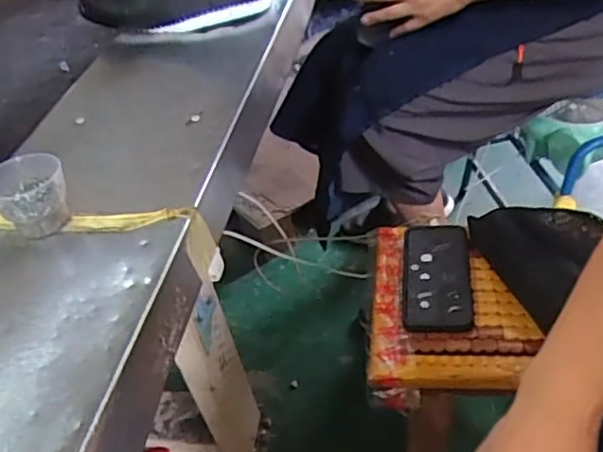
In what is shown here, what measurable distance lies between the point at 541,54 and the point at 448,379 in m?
0.525

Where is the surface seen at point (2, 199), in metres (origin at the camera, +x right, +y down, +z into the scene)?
(-0.235, -0.020, 0.478)

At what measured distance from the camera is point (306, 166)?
5.126 feet

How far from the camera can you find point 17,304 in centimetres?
44.4

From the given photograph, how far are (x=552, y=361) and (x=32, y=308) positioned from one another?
36.5 centimetres

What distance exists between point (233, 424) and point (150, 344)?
1.947ft

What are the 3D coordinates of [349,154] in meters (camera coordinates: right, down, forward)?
(0.079, -0.117, 0.980)

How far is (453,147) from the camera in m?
0.996

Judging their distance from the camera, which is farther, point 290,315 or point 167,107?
point 290,315

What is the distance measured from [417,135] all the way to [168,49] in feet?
1.348

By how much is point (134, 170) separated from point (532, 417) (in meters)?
0.394

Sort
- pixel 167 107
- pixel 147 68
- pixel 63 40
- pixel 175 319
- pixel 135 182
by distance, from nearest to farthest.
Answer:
1. pixel 175 319
2. pixel 135 182
3. pixel 167 107
4. pixel 147 68
5. pixel 63 40

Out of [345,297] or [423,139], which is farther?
[345,297]

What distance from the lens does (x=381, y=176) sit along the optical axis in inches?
39.65

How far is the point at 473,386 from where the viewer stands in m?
0.624

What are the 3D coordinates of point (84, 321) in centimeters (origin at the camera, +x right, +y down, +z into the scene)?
(-15.2, 6.8, 42.3)

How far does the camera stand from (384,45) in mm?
957

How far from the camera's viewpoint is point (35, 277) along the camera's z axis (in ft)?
1.536

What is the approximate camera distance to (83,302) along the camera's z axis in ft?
1.438

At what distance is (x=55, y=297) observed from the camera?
44.4 centimetres

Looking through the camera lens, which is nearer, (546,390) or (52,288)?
(546,390)

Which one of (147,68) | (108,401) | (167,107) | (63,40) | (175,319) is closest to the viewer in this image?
(108,401)

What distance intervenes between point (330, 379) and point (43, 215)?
81.6 centimetres
